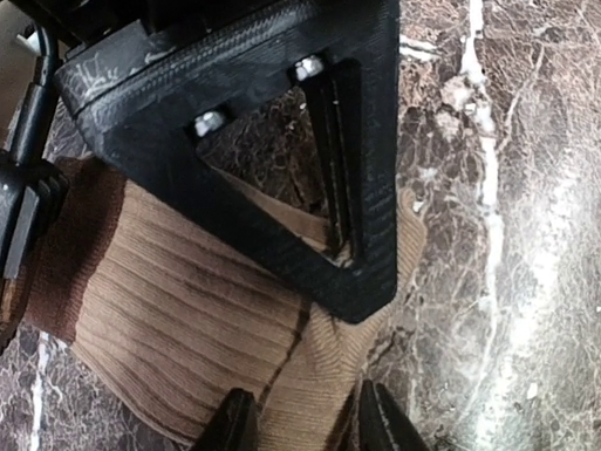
Operator: In the gripper frame, what is the left/right and up/down move toward the brown cuff located at 67,258? Reply in plain English.
Robot: For the TCP to aim directly at the brown cuff located at 67,258, the required in-plane correction is 9.5 centimetres left and 0.5 centimetres up.
Operator: What is the Euclidean distance from the gripper fingertips to the tan sock located at 179,322? Reply in plain English.
Robot: The straight-line distance between the gripper tips and the tan sock located at 179,322 is 5.7 centimetres.
Operator: By how much should the gripper move forward to bring its tips level with the brown cuff located at 67,258? Reply in plain English.
Robot: The remaining forward travel before the fingers are even with the brown cuff located at 67,258 is 5.4 centimetres.
